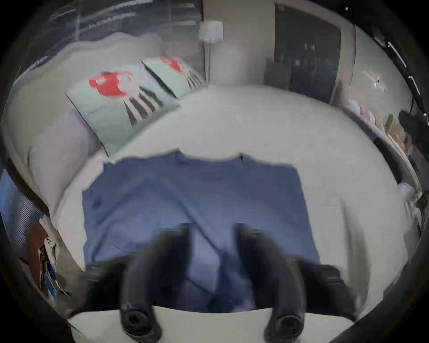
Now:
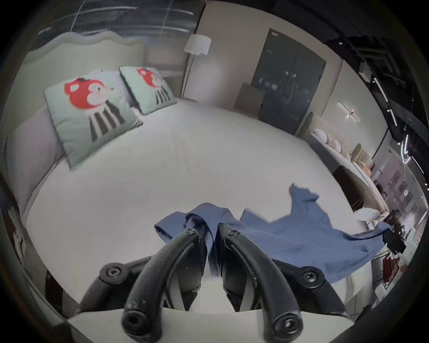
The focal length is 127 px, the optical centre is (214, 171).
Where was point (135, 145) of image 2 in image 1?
[180, 124]
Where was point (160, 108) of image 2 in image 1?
[193, 92]
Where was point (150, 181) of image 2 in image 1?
[207, 152]
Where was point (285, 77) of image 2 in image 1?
[306, 50]
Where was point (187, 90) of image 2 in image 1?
[211, 77]
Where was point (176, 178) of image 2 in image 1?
[235, 147]
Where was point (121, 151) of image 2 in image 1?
[166, 131]
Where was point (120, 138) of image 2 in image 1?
[161, 120]
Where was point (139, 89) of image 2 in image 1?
[168, 76]
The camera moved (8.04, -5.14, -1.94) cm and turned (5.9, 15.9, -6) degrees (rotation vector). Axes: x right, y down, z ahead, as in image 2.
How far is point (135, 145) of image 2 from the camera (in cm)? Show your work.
In image 1: (180, 124)
Lens distortion: too large to triangulate
Depth by eye ~ 43.2 cm
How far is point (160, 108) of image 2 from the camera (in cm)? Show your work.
In image 1: (193, 92)
Lens distortion: too large to triangulate
Depth by eye ~ 78.8 cm
